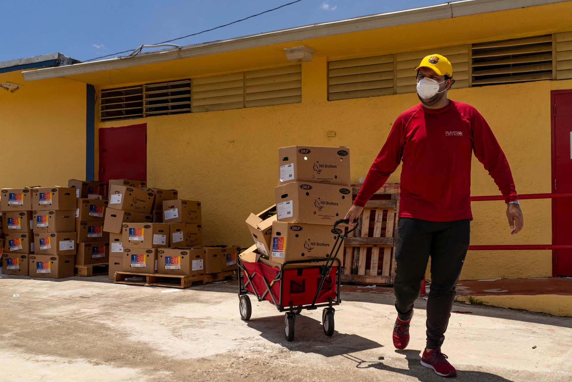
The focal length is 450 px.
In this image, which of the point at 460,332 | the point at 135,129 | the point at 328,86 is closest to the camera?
the point at 460,332

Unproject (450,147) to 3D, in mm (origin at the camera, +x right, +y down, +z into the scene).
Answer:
(1034, -271, 2815)

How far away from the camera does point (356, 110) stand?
24.5 feet

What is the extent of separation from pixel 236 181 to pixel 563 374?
248 inches

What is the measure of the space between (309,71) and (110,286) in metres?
4.69

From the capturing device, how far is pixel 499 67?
21.8ft

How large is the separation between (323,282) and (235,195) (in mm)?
4667

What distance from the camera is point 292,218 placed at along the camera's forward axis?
3935mm

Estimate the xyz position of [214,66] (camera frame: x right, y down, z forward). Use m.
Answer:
(-1.30, -2.28, 8.38)

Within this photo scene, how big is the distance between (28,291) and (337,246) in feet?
15.4

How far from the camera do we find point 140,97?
31.6ft

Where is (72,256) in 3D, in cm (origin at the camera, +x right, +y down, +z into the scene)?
(-363, 111, 785)

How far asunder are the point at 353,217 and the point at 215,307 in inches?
97.6

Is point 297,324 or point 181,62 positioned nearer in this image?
point 297,324

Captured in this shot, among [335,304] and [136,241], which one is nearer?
[335,304]

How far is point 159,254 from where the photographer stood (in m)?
6.79

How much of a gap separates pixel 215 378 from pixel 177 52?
6274mm

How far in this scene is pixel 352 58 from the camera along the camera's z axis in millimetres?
7590

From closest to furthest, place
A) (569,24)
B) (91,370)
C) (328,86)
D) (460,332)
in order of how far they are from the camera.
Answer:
(91,370)
(460,332)
(569,24)
(328,86)

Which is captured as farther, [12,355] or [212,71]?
[212,71]

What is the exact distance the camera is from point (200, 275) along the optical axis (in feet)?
21.9

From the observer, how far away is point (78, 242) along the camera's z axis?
25.8 ft

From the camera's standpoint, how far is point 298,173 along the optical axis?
404 cm
